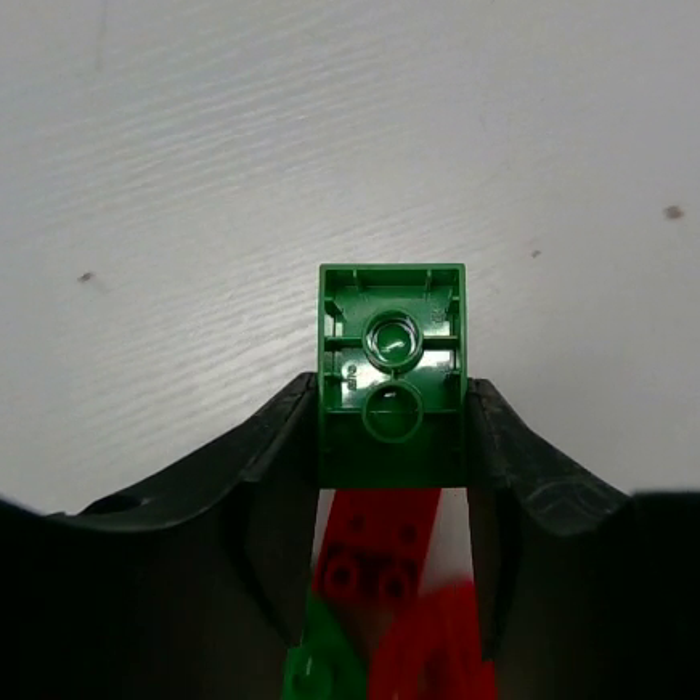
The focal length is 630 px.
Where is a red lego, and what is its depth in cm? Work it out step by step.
Location: (378, 527)
Edges: (326, 530), (426, 553)
Apparent size = sqrt((426 - 326)^2 + (553 - 530)^2) = 103 px
True size ≈ 3.2 cm
Distance = focal length * true size / apparent size = 630 * 3.2 / 103 = 19.6 cm
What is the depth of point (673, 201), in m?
0.239
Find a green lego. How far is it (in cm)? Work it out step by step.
Location: (392, 318)
Edges: (392, 265), (392, 487)
Apparent size = 487 - 265 = 222 px
True size ≈ 5.0 cm
Distance = focal length * true size / apparent size = 630 * 5.0 / 222 = 14.2 cm
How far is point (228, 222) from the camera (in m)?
0.221
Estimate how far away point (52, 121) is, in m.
0.219
